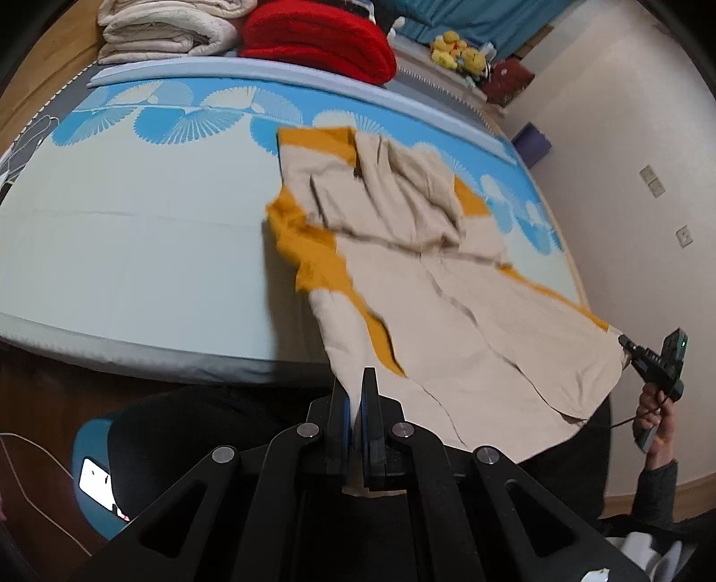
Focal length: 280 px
[request] Does the gap between the lens and the spot at pixel (305, 471) exceed 0.1 metres?
[reply] No.
[request] dist the spot at pixel (338, 457) to the spot at pixel (151, 340)?
[reply] 0.320 metres.
[request] Which is farther out, the spot at pixel (154, 378) or the spot at pixel (338, 457)?
[reply] The spot at pixel (154, 378).
[request] In this picture, how far from the camera is the spot at pixel (201, 315)?
[reply] 0.313 metres.
[request] What's the range from the camera to the spot at pixel (522, 124)?
[reply] 1.222 metres.
